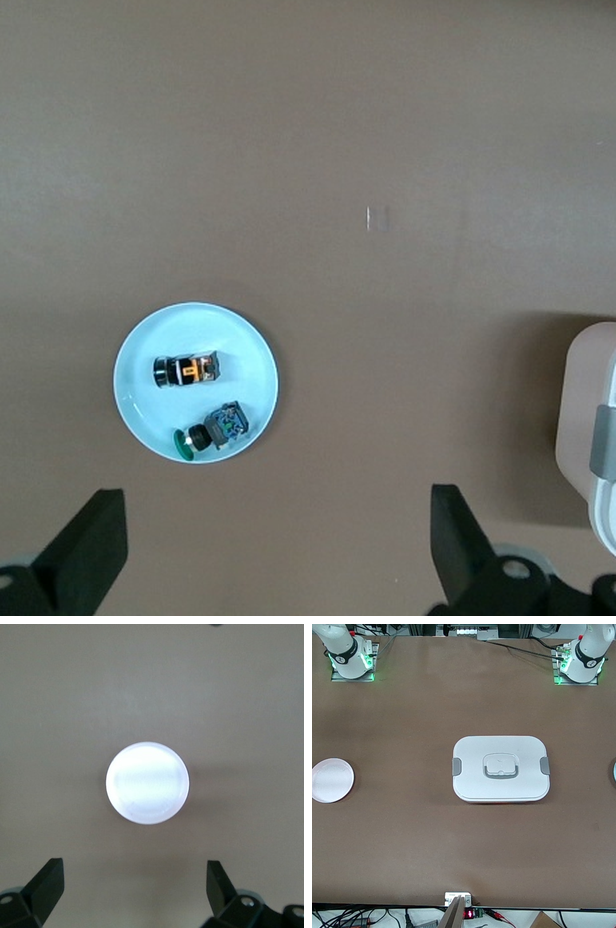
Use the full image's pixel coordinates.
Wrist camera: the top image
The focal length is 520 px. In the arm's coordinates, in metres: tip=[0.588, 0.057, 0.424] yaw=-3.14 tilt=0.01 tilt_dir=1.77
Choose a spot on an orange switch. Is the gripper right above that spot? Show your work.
Orange switch: at (189, 369)
Spot straight below the gripper: (305, 317)
Gap right in the picture ~ -0.127 m
Gap up in the picture ~ -0.050 m
Picture right, in the arm's axes = (cos(yaw), sin(yaw)) = (cos(-3.14), sin(-3.14)) = (-1.000, -0.002)
Picture up, in the arm's axes = (-sin(yaw), cos(yaw)) = (0.002, -1.000)
Move = gap right * picture right + gap up * picture up = -0.127 * (-1.000, -0.002) + (-0.050) * (0.002, -1.000) = (0.127, 0.050) m
New position = tip + move = (0.588, 0.057) + (0.127, 0.050) = (0.715, 0.107) m
Length of the move = sqrt(0.127**2 + 0.050**2) = 0.136 m
Lined up (within 0.02 m)? 0.136 >= 0.02, so no
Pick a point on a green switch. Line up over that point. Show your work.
Green switch: at (213, 429)
Spot straight below the gripper: (305, 317)
Gap right in the picture ~ -0.106 m
Gap up in the picture ~ -0.123 m
Picture right, in the arm's axes = (cos(yaw), sin(yaw)) = (cos(-3.14), sin(-3.14)) = (-1.000, -0.002)
Picture up, in the arm's axes = (-sin(yaw), cos(yaw)) = (0.002, -1.000)
Move = gap right * picture right + gap up * picture up = -0.106 * (-1.000, -0.002) + (-0.123) * (0.002, -1.000) = (0.106, 0.123) m
New position = tip + move = (0.588, 0.057) + (0.106, 0.123) = (0.694, 0.180) m
Length of the move = sqrt(0.106**2 + 0.123**2) = 0.162 m
Lined up before moving (within 0.02 m)? 0.162 >= 0.02, so no
